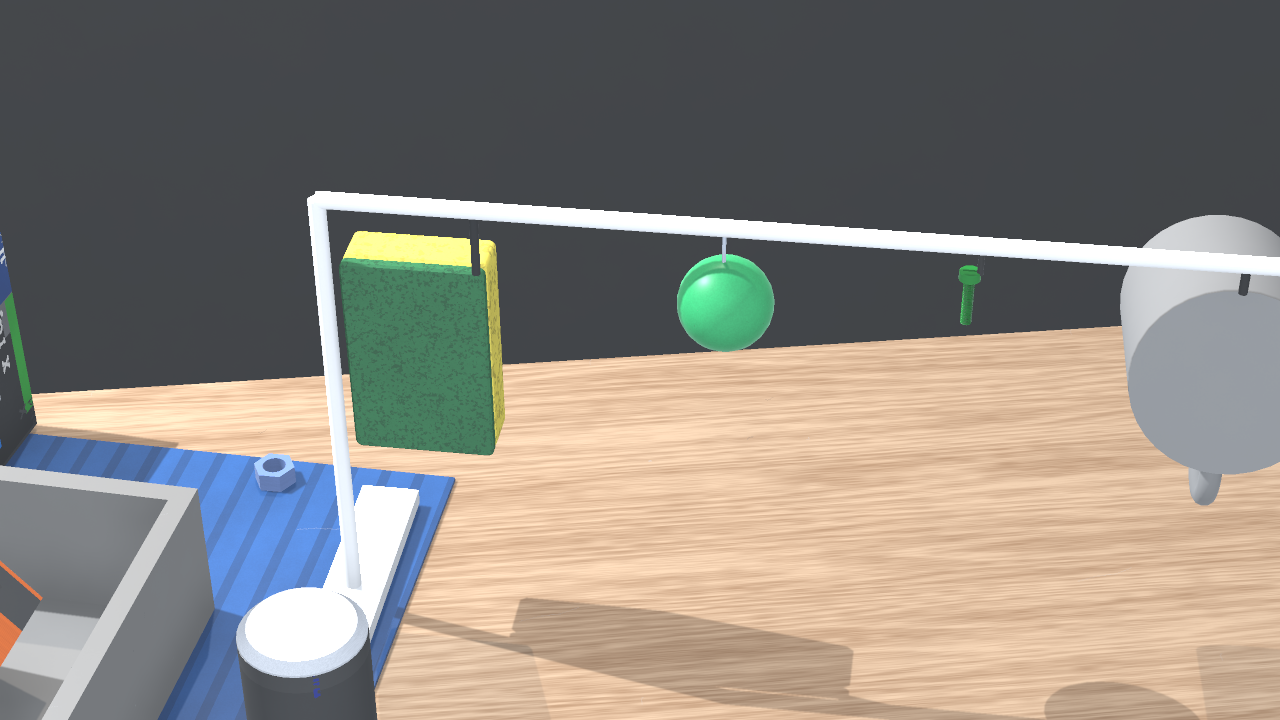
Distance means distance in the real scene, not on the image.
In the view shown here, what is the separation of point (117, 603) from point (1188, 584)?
524 mm

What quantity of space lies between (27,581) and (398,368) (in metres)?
0.23

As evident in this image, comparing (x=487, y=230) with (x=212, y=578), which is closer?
(x=212, y=578)

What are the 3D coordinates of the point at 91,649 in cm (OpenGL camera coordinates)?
(-23.9, -12.6, -99.6)

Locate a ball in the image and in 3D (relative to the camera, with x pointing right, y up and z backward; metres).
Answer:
(725, 303), at (0.037, 0.024, -0.983)

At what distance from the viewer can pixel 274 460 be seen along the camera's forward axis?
1.22m

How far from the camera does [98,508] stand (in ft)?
3.59

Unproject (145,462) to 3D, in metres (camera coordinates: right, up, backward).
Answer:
(-0.266, -0.055, -1.230)

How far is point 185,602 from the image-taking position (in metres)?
1.09

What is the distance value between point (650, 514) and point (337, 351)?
224 mm

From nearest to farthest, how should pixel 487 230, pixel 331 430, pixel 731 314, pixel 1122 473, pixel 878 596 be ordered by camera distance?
pixel 731 314 → pixel 331 430 → pixel 878 596 → pixel 1122 473 → pixel 487 230

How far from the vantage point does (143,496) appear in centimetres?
108.5

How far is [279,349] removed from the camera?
1.59m

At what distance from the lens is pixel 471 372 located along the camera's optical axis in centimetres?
104.4

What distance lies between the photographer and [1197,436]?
0.99 m

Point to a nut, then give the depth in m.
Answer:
(275,472), 1.206 m

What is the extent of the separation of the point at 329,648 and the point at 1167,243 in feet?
1.39

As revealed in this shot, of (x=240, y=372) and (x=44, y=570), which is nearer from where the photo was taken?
(x=44, y=570)

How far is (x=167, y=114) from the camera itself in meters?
1.48
